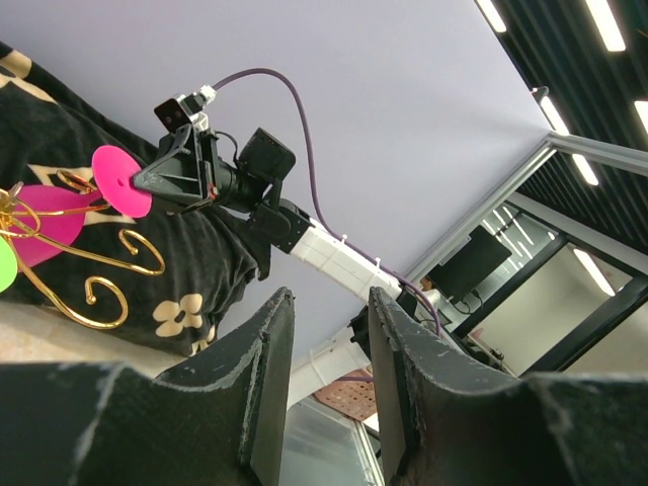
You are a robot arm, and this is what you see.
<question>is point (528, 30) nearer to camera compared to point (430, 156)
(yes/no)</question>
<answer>no</answer>
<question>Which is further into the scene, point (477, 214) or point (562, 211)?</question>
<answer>point (562, 211)</answer>
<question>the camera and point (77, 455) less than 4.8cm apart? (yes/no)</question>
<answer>yes</answer>
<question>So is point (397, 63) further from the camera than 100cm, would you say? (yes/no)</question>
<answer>no</answer>
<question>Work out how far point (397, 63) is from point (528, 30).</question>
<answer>248.5cm</answer>
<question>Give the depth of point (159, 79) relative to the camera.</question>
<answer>69.9cm</answer>
